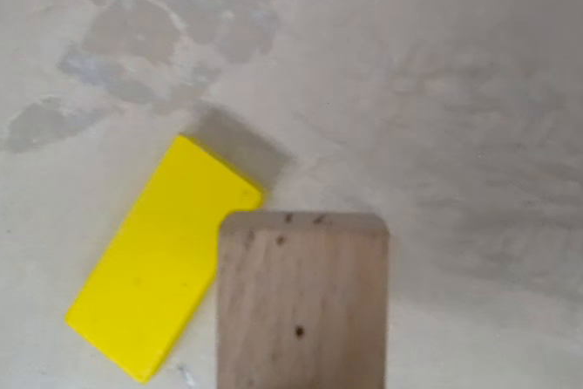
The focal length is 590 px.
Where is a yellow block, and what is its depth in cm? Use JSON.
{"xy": [145, 288], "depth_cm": 16.5}
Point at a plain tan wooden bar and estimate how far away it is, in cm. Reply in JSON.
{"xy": [301, 266], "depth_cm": 8.3}
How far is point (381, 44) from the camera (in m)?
0.176
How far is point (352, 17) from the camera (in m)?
0.178
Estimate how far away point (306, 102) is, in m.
0.178
